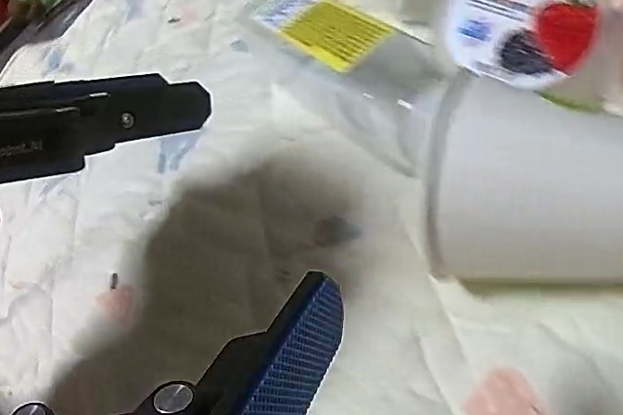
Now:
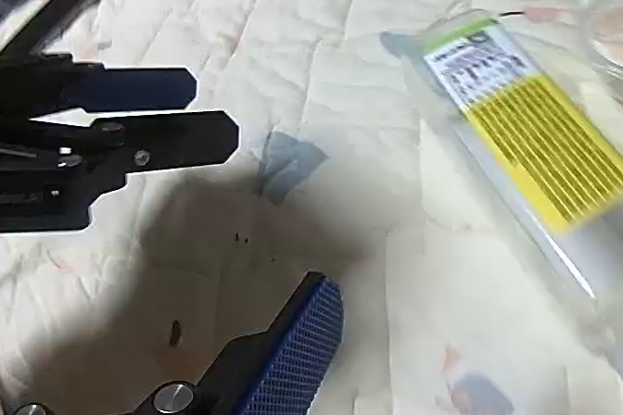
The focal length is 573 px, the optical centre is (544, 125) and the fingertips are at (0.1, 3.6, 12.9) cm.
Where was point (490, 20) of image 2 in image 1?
out of view
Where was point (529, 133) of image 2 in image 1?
[320, 28]
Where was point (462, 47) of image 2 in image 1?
[274, 2]
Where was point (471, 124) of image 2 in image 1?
[284, 39]
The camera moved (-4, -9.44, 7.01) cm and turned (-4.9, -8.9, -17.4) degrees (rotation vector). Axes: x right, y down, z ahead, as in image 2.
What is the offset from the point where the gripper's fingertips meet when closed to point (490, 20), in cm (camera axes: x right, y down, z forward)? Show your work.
In image 1: out of view, so can't triangulate
Depth by eye ≈ 23.0 cm
Right of the camera = (x - centre x) × depth / focal length = (490 - 544) × 23.0 / 573 = -2.2 cm
Down from the camera = (y - centre y) × depth / focal length = (20 - 125) × 23.0 / 573 = -4.2 cm
From the fingertips = (right, down, depth) - fingertips = (-2.2, -4.2, 23.0) - (0.1, 3.6, 12.9) = (-2.3, -7.8, 10.1) cm
Between the fingers? no
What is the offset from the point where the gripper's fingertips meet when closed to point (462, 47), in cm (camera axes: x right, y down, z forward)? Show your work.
In image 1: (274, 2)
Lens distortion: too large to triangulate
Depth by eye ≈ 22.1 cm
Right of the camera = (x - centre x) × depth / focal length = (462 - 544) × 22.1 / 573 = -3.2 cm
Down from the camera = (y - centre y) × depth / focal length = (47 - 125) × 22.1 / 573 = -3.0 cm
From the fingertips = (right, down, depth) - fingertips = (-3.2, -3.0, 22.1) - (0.1, 3.6, 12.9) = (-3.3, -6.6, 9.2) cm
Between the fingers? no
